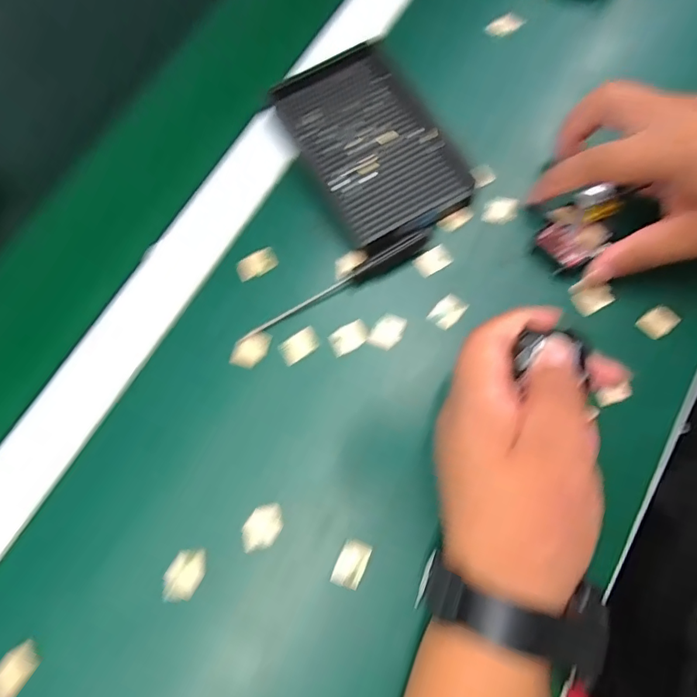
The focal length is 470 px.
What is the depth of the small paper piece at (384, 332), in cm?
29.8
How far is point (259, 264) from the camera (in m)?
0.31
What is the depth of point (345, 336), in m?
0.29
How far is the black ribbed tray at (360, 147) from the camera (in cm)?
31.9
